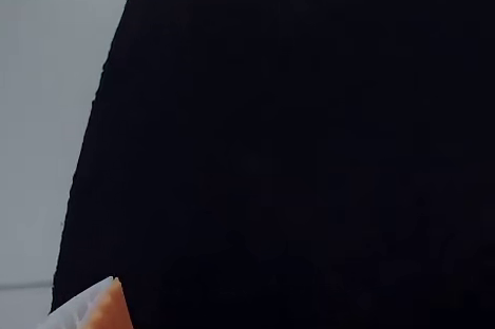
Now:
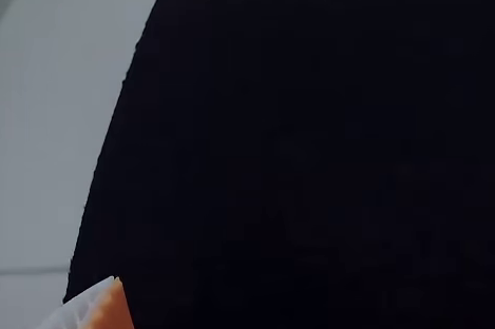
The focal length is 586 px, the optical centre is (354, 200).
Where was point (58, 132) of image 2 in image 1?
[35, 138]
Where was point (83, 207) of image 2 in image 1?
[64, 214]
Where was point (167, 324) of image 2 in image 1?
[156, 326]
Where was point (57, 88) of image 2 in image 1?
[31, 93]
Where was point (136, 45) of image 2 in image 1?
[109, 50]
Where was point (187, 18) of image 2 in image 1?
[158, 22]
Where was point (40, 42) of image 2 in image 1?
[12, 47]
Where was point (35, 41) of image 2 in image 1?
[6, 45]
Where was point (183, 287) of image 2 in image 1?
[169, 290]
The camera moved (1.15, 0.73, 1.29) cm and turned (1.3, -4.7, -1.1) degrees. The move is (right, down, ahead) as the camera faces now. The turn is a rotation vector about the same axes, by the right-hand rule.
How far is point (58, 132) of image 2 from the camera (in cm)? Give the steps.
In image 1: (35, 138)
Lens distortion: too large to triangulate
Depth ~ 34.6 cm
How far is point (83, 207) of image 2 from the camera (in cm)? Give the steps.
In image 1: (64, 214)
Lens distortion: too large to triangulate
Depth ~ 30.2 cm
